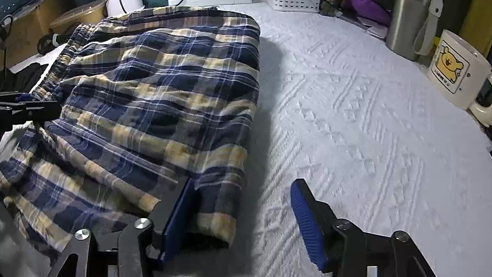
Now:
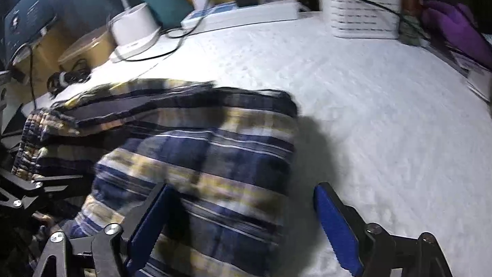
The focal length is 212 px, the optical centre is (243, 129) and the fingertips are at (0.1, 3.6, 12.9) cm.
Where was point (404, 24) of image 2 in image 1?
[324, 2]
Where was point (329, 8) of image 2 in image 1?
out of view
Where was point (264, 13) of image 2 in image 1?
out of view
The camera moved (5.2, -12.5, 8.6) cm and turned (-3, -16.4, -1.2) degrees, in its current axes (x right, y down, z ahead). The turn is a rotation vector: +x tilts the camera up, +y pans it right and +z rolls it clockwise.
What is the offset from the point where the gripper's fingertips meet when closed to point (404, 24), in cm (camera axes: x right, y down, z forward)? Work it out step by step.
Match in image 1: (324, 2)
Lens distortion: too large to triangulate
Estimated depth ≈ 16.9 cm
Right of the camera ≈ 18.6 cm
Down from the camera ≈ -12.2 cm
From the fingertips = (right, down, depth) − fingertips = (18.6, -12.2, 16.9) − (0.1, 3.6, 12.9) = (18.5, -15.8, 4.0) cm
If I closed now, would that point be between the fingertips? no
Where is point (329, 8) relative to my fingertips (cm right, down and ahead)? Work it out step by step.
Match in image 1: out of view, so can't triangulate
Estimated depth ≈ 20.2 cm
Right of the camera ≈ 10.0 cm
Down from the camera ≈ -14.1 cm
From the fingertips = (right, down, depth) − fingertips = (10.0, -14.1, 20.2) − (0.1, 3.6, 12.9) = (9.9, -17.7, 7.3) cm
If I closed now, would that point be between the fingertips? no
